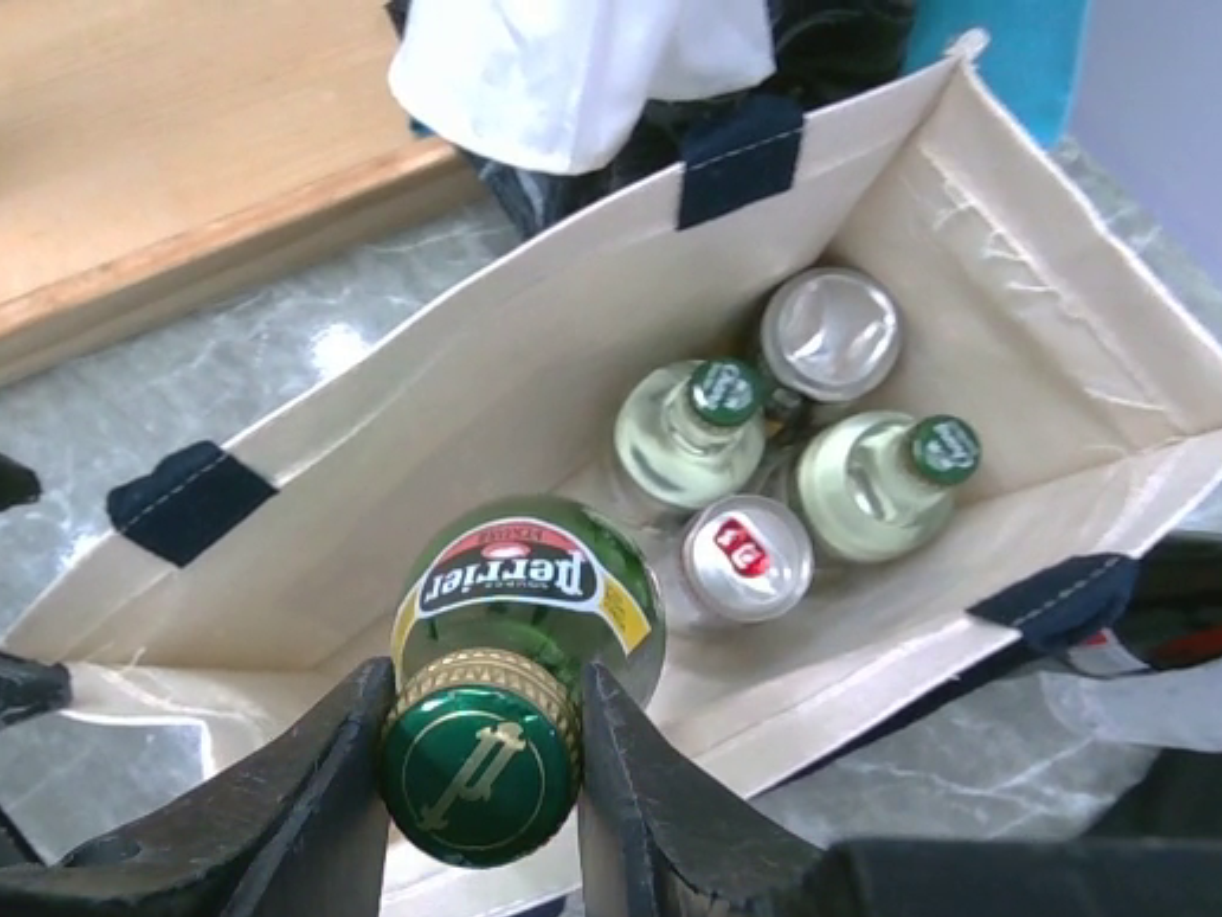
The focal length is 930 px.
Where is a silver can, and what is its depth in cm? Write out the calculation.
Position in the image: (744, 567)
Edge pixels: (673, 561), (813, 561)
Size in the image = 813 - 673 = 140 px
Actual size ≈ 5.6 cm
Depth = focal length * actual size / size in the image = 930 * 5.6 / 140 = 37.2 cm
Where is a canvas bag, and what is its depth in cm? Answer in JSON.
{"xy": [249, 569], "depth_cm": 31.0}
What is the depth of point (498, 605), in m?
0.163
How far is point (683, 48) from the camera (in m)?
0.259
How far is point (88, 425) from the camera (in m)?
0.511
